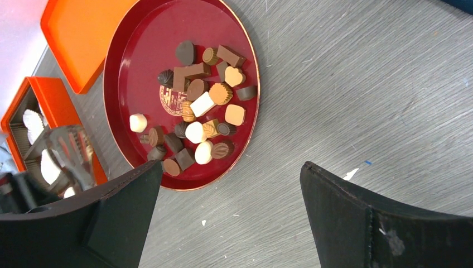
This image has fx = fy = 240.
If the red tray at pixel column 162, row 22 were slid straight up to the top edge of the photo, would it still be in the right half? No
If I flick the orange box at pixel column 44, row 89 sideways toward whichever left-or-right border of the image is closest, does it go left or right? Left
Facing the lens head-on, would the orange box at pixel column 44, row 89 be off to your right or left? Right
